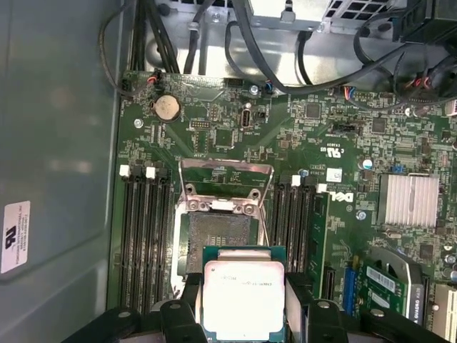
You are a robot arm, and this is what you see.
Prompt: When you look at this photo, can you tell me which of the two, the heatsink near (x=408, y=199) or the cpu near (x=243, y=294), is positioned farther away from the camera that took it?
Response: heatsink

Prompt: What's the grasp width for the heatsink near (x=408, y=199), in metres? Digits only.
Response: 0.047

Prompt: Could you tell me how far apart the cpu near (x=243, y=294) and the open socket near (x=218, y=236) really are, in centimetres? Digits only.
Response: 9.1

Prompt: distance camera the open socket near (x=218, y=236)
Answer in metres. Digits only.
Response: 0.238

